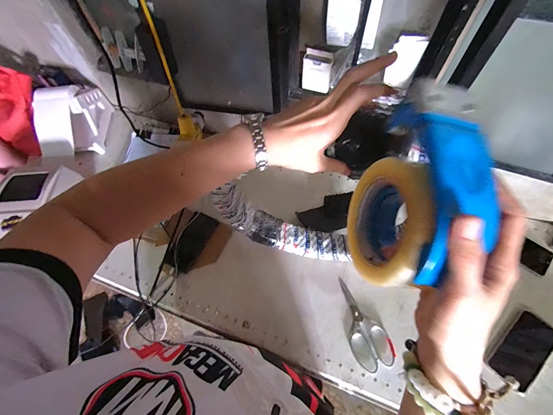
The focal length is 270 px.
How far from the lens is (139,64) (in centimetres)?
80.0

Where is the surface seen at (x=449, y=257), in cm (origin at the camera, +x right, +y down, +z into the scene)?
(11.7, 3.4, 18.3)

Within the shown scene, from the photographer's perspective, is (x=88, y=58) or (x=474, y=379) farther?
(x=88, y=58)

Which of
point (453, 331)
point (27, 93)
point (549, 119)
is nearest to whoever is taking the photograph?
point (453, 331)

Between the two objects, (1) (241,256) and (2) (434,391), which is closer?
(2) (434,391)

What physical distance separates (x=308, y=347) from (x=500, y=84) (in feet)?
2.293

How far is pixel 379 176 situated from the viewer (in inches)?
10.24

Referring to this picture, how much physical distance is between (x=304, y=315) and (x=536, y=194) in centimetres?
61.0

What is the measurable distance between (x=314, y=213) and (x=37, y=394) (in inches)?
26.17

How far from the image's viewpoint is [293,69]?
0.687 meters

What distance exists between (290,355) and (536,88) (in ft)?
2.476

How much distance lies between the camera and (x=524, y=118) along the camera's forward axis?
0.574m

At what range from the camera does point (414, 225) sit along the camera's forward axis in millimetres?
205

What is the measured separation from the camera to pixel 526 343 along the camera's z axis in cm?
72.5

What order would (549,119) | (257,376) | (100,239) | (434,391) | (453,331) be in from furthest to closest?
(549,119)
(100,239)
(257,376)
(434,391)
(453,331)

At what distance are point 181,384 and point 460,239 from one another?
0.222 m

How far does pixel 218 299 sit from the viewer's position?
67.3 cm

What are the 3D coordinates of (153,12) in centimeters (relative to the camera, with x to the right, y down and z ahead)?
(-22.6, -35.9, 49.9)

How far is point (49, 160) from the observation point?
80.0 cm

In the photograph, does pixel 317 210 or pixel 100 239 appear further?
pixel 317 210

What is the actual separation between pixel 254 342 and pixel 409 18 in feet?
2.542

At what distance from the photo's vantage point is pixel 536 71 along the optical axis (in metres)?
0.536

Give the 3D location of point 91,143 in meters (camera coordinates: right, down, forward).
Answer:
(-0.613, -0.211, 0.902)
